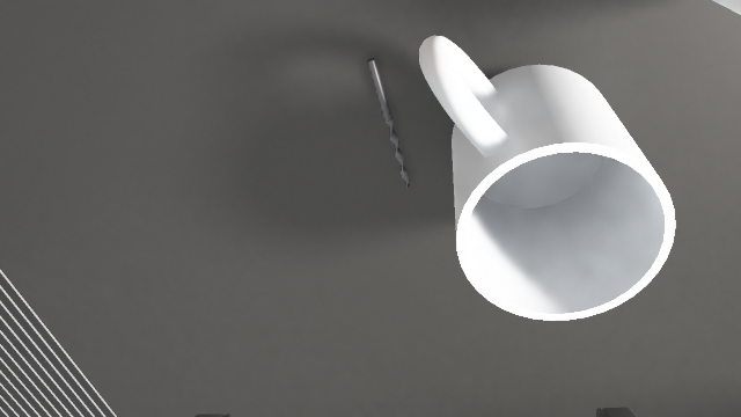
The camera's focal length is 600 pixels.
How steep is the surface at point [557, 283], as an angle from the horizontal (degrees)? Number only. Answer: 90
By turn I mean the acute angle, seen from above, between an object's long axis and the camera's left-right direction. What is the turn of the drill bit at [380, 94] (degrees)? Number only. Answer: 74
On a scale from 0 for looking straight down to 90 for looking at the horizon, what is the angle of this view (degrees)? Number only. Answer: 31
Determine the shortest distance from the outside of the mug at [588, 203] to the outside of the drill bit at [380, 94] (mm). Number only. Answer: 21
